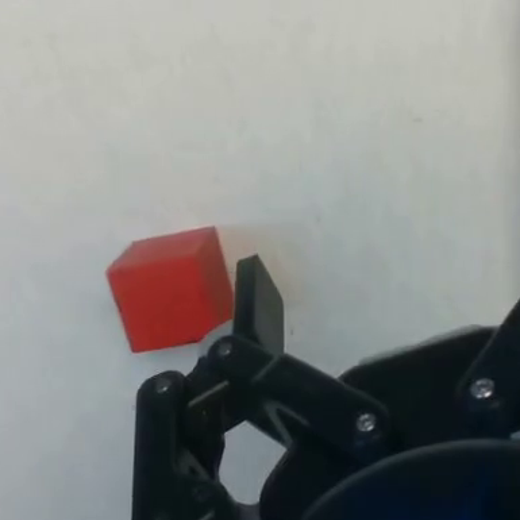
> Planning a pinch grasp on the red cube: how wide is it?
6.3 cm.
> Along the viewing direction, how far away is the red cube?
42.0 cm.
